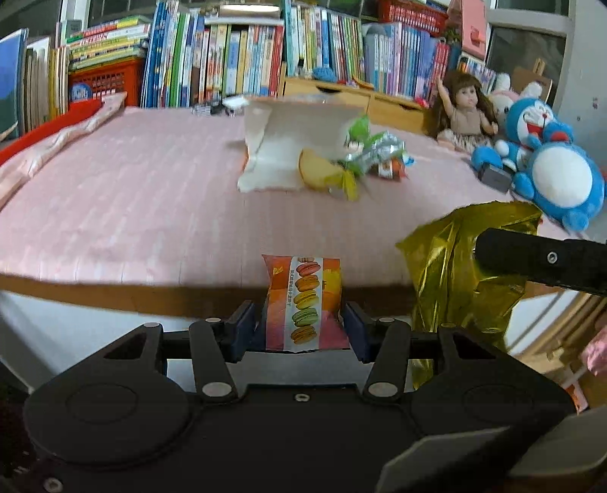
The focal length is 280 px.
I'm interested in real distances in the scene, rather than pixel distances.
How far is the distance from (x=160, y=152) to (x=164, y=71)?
0.41m

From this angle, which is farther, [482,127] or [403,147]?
[482,127]

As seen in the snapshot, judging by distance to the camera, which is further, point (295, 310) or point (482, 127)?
point (482, 127)

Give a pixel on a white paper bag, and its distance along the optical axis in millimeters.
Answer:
[281, 143], 336 millimeters

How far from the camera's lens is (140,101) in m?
0.59

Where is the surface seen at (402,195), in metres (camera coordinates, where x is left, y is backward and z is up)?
(-0.129, -0.343, 0.056)

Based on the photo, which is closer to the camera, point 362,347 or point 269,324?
point 362,347

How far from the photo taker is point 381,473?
35 millimetres

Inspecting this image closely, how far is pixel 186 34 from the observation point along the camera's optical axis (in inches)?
20.96

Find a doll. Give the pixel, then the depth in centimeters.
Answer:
(466, 110), 62.6 centimeters

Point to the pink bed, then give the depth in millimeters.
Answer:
[114, 211], 227 millimeters

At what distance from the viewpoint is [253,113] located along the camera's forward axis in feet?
0.94

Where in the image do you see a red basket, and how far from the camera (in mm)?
(102, 81), 506 mm

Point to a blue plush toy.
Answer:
[546, 163]

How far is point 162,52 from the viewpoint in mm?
530

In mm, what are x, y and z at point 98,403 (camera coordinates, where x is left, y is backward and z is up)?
(47, -44, -38)

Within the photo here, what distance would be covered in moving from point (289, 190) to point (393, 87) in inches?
24.46

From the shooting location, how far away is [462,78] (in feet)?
1.92

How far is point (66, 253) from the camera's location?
0.569ft

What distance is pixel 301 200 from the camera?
0.950 feet

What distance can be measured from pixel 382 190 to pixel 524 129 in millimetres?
492

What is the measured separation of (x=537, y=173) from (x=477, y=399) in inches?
24.02

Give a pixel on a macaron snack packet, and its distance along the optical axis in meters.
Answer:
(304, 299), 0.135 meters
